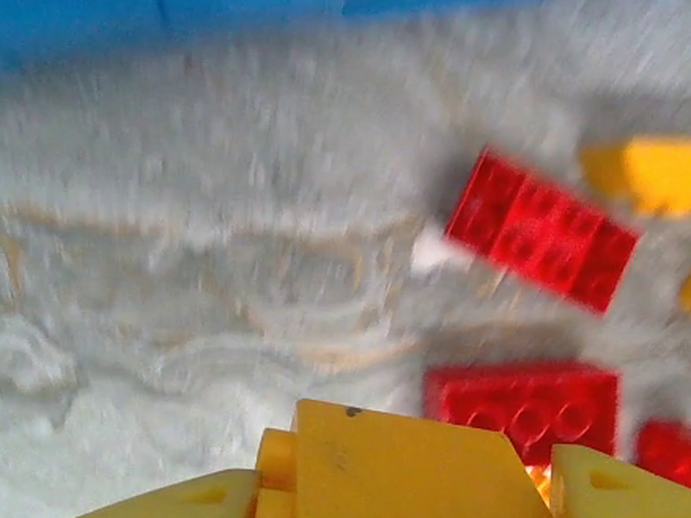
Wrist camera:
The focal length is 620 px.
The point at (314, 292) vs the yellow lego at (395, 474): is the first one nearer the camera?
No
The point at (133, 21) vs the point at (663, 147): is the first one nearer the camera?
Yes
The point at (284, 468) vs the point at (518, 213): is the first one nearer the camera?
Yes
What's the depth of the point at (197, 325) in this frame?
7.9 inches
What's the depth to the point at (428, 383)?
8.2 inches
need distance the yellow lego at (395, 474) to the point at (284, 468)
0.6 inches
